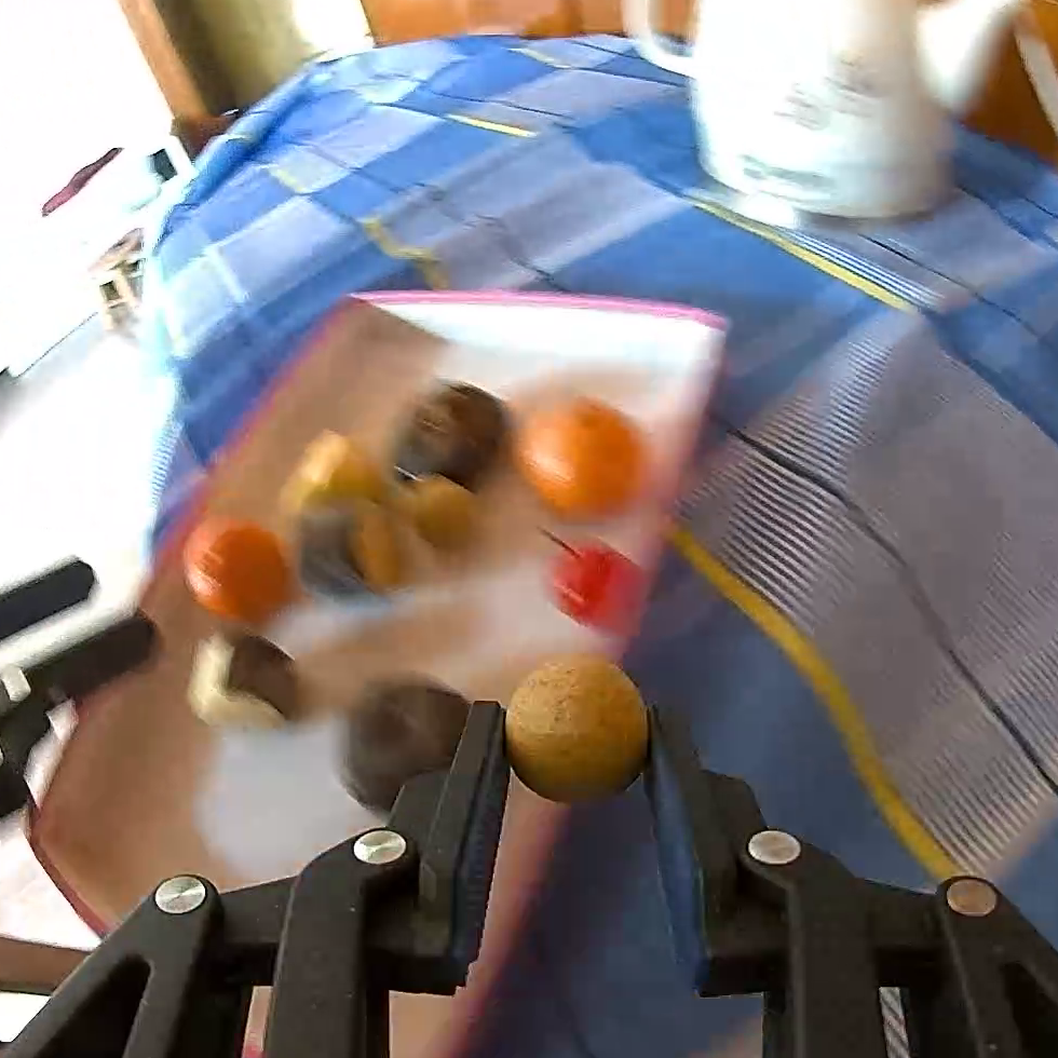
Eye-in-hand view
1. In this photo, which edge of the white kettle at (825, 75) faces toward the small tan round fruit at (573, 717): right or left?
left
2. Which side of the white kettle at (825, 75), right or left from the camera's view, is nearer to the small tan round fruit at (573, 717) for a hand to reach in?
left
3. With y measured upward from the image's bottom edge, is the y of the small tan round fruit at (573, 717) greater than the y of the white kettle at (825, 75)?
no
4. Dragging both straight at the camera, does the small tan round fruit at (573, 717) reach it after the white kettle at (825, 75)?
no
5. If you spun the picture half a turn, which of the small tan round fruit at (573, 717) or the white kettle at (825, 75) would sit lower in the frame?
the white kettle
